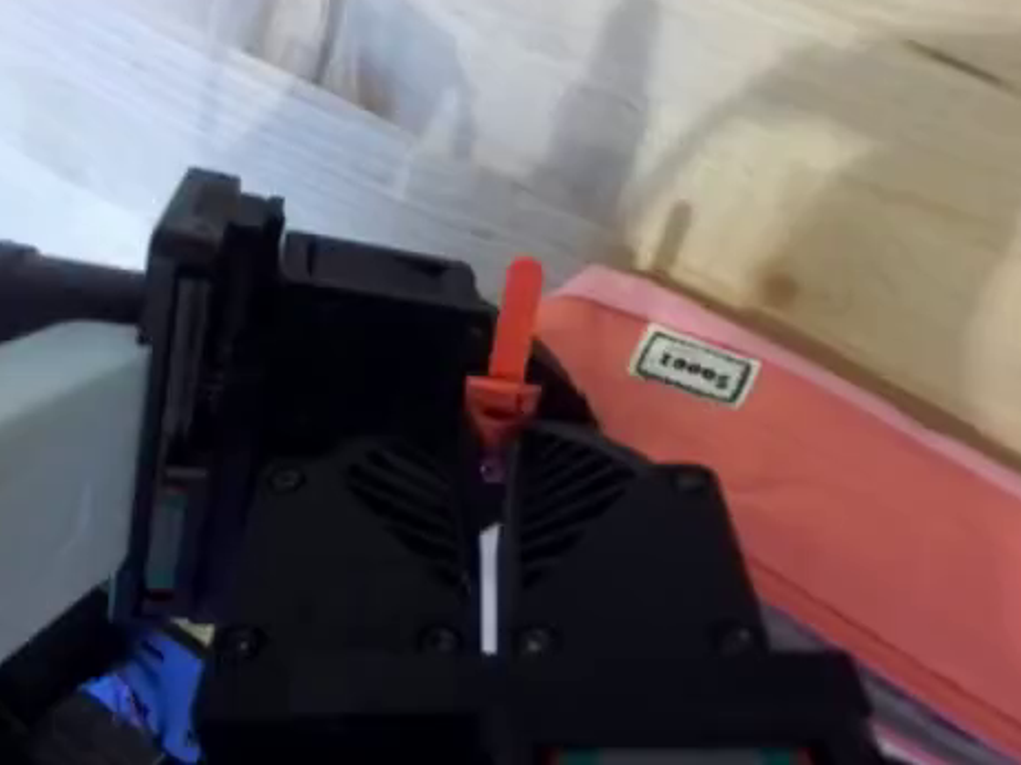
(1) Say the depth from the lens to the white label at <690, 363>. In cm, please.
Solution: Approximately 25.7 cm
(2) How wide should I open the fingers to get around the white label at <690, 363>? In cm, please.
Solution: Approximately 1.8 cm
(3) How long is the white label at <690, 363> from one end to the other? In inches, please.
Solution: Approximately 1.5 in
